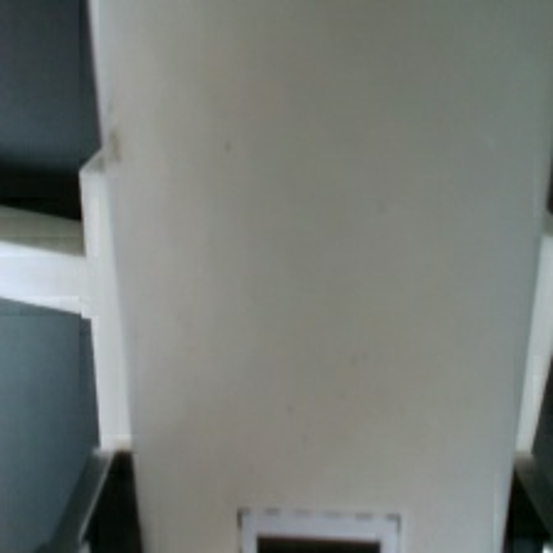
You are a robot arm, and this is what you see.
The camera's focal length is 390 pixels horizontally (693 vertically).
the spot at pixel (48, 178) depth = 24.1 centimeters
foreground pick, the spot at pixel (87, 448) vs the spot at pixel (23, 245) = The spot at pixel (23, 245)
range to the spot at pixel (28, 430) = 28.3 centimeters
the spot at pixel (62, 401) z distance from camera = 27.6 centimeters
depth reading for the spot at pixel (16, 507) = 30.0 centimeters
the spot at pixel (53, 381) to the spot at pixel (28, 430) dist = 3.5 centimeters
direct distance the spot at pixel (48, 178)–the spot at pixel (16, 507) = 15.9 centimeters
